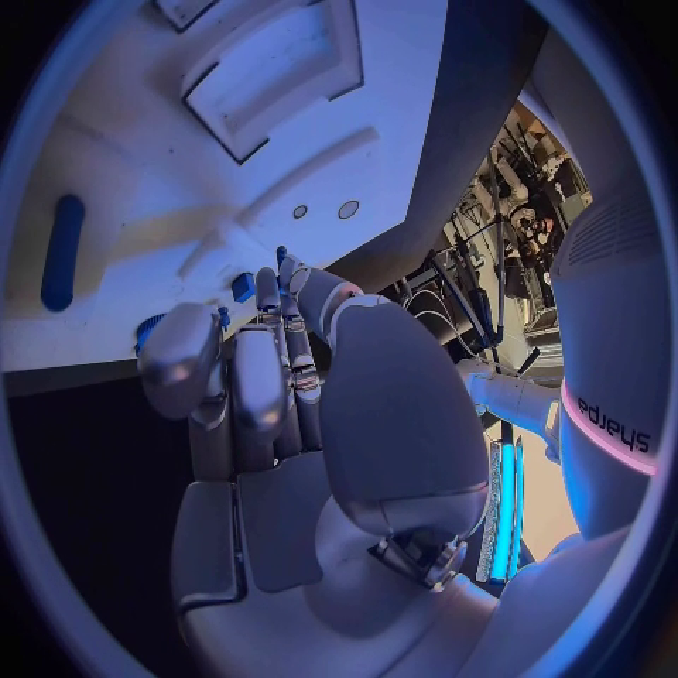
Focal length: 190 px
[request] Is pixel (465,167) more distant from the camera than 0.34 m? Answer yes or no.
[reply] No
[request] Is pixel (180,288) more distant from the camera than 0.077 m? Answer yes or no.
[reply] Yes
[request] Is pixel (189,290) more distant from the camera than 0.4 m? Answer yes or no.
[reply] No
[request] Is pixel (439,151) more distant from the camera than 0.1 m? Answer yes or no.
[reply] Yes
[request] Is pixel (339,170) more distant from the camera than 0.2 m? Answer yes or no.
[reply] No
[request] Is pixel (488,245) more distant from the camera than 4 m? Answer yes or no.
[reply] No
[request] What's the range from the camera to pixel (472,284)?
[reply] 0.628 m
